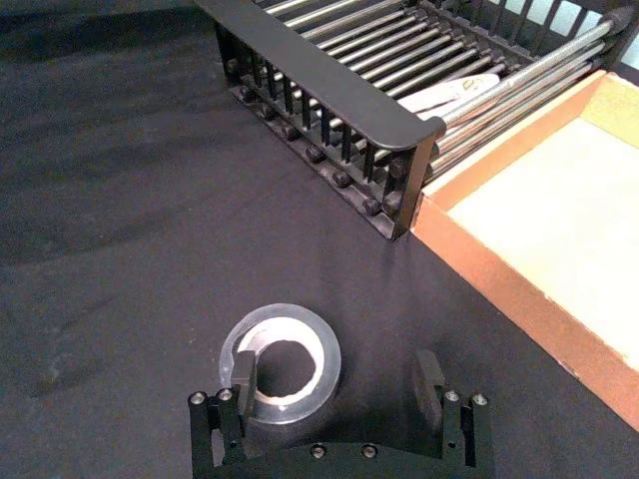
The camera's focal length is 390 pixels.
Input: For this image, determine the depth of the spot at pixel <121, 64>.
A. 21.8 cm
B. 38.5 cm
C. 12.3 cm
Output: B
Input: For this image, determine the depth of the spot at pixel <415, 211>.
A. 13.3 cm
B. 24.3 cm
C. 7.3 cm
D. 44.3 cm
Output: B
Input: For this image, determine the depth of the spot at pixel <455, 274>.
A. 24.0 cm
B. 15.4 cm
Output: A
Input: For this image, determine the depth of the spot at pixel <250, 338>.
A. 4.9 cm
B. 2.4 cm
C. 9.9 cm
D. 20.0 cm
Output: D
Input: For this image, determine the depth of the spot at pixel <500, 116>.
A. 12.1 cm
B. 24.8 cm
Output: B
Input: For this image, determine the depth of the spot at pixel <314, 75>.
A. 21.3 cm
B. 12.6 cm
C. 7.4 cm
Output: A
